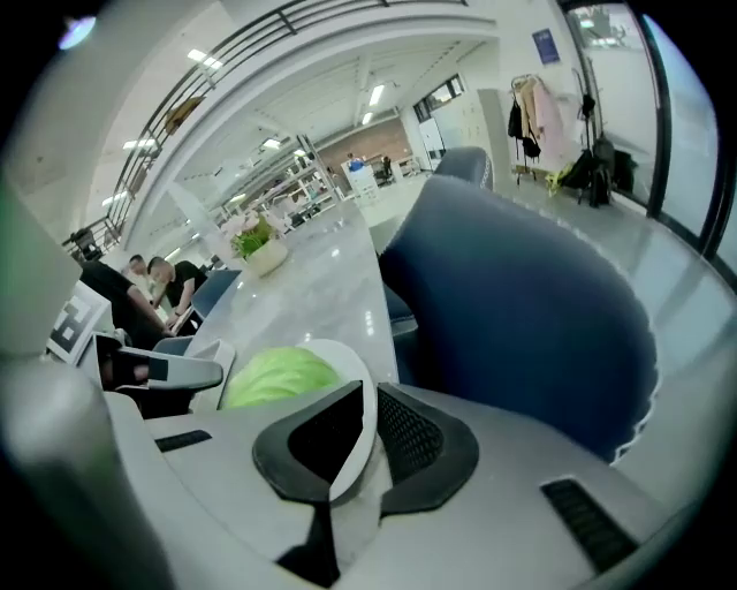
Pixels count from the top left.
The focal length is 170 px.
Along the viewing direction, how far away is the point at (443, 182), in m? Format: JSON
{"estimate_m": 0.166}

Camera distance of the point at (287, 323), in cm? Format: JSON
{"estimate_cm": 24.7}

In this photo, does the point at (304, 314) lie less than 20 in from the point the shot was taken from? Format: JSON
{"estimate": true}

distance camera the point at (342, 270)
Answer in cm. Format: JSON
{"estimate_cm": 29.2}

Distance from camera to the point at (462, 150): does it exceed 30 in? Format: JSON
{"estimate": false}

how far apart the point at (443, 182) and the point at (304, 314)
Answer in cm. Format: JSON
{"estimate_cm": 24.9}

